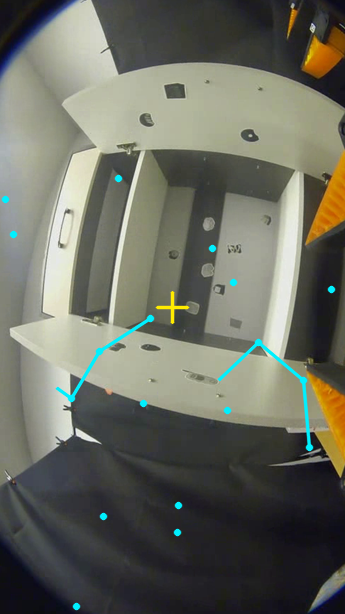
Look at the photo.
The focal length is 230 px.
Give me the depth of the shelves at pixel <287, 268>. I'd say 470 mm.
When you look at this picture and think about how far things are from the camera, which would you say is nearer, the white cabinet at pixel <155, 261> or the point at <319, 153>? Going with the point at <319, 153>.
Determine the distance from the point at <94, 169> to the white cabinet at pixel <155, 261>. Somewhere around 398 mm.
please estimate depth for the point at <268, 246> Roughly 682 mm from the viewpoint.
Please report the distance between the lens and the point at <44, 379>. It's about 1139 mm away.
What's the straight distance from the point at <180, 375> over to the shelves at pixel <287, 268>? That's roughly 387 mm.
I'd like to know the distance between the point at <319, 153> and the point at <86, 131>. ~623 mm
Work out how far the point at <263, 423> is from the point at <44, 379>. They're about 1419 mm apart.
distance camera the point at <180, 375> Approximately 309 mm.
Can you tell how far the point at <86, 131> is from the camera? Estimated at 416 mm.
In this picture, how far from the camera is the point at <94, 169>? That's 540 mm.
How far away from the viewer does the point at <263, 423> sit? I'd say 205 mm.
